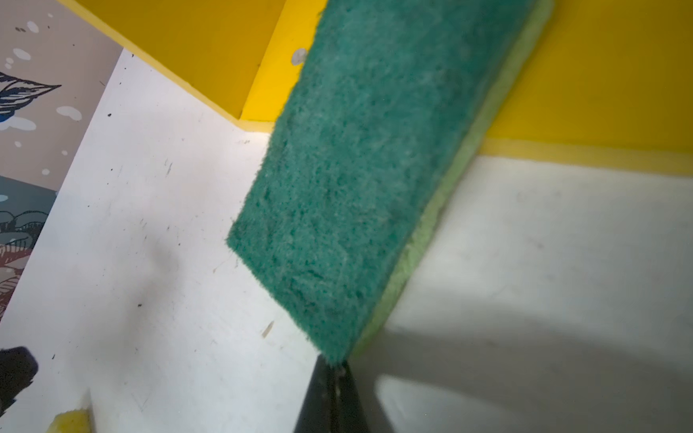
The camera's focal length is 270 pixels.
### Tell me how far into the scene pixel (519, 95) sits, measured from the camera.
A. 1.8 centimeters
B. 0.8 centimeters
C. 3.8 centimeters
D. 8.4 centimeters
D

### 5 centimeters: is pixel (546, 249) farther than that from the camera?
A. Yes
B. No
A

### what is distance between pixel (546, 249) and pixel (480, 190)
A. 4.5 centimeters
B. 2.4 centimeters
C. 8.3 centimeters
B

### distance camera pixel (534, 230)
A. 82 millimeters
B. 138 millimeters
A

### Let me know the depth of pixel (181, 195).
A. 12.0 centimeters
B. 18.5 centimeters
B

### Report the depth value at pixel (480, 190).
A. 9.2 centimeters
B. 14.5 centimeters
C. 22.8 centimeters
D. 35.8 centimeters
A

